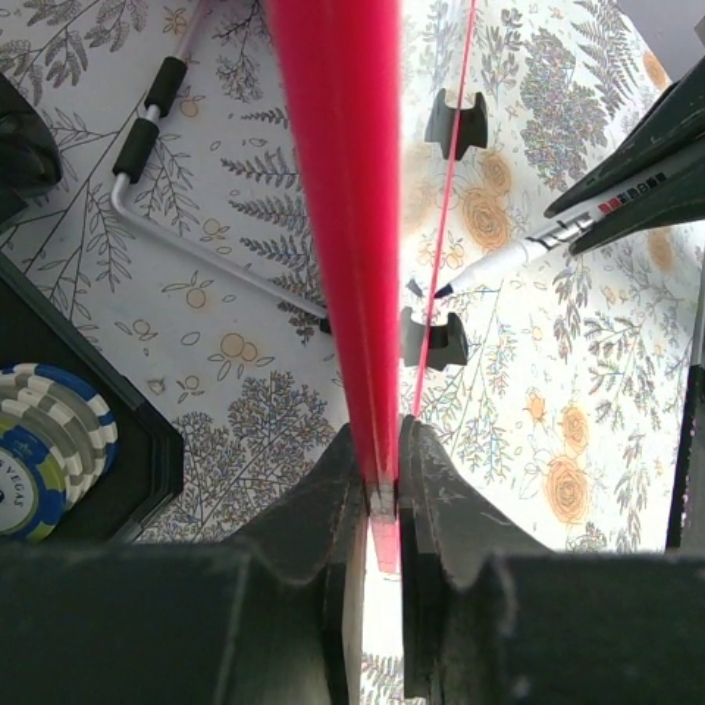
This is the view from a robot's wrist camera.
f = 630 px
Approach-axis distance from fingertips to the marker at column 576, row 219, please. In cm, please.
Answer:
About 10.1 cm.
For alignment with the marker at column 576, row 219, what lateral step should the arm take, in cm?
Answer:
Right by 6.5 cm.
